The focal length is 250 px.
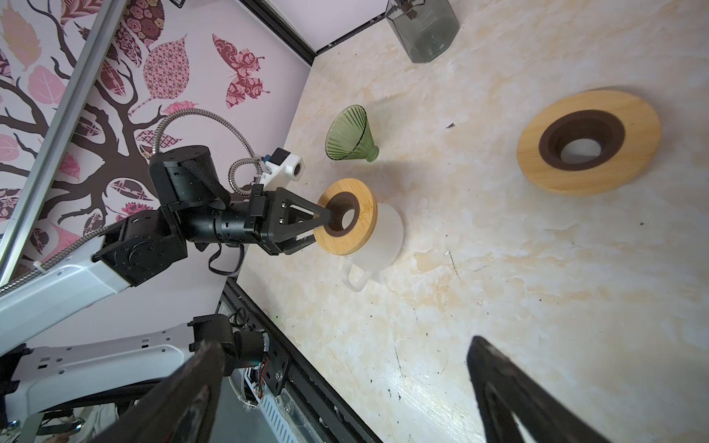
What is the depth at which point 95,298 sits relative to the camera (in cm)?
30.0

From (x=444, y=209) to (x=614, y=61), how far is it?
0.22 m

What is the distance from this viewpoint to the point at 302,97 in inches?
30.71

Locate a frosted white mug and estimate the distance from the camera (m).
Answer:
(385, 237), 0.340 m

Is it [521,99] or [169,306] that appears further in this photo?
[169,306]

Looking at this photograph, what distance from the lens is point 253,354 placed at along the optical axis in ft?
1.58

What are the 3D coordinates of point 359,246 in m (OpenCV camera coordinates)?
(0.018, 0.042, 0.309)

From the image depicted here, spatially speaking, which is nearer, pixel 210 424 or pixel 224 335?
pixel 210 424

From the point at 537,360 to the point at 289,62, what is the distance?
0.91 m

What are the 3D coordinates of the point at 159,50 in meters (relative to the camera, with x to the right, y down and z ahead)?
(-0.450, -0.365, 0.605)

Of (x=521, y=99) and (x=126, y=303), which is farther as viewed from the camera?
(x=126, y=303)

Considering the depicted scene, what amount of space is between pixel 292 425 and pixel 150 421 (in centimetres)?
45.3

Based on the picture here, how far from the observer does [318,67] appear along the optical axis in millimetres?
761

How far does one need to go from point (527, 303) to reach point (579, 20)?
0.32 meters

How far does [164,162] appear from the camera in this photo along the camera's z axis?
287 millimetres

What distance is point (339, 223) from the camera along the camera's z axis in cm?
34.9

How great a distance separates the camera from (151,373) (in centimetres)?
38.7

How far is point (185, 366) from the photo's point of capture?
7.9 cm
